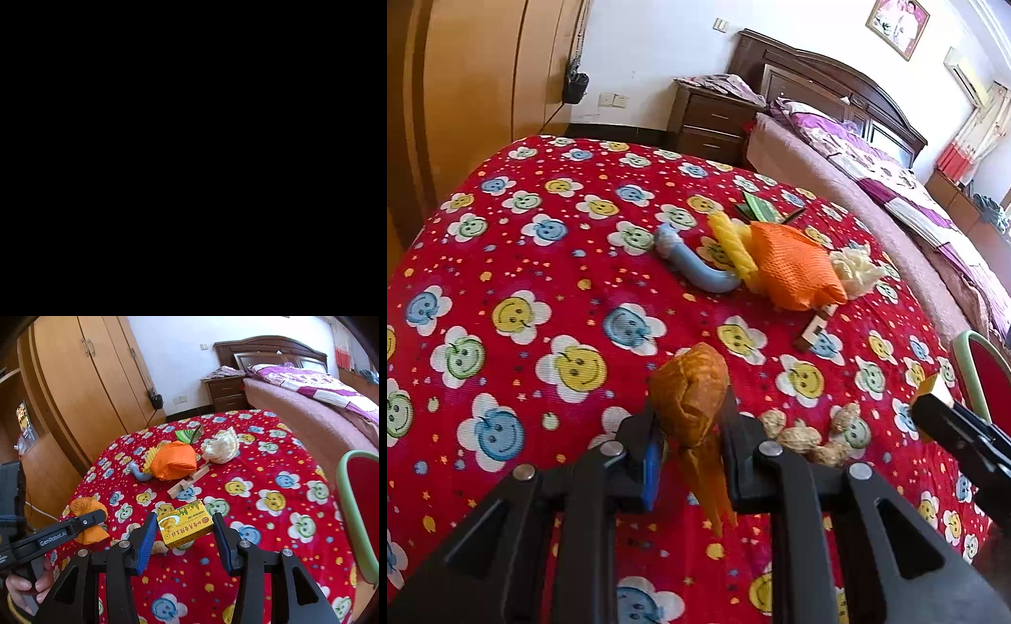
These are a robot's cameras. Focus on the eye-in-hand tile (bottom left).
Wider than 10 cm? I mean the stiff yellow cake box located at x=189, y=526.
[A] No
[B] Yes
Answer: [A] No
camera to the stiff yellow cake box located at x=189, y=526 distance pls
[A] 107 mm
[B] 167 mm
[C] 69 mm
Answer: [A] 107 mm
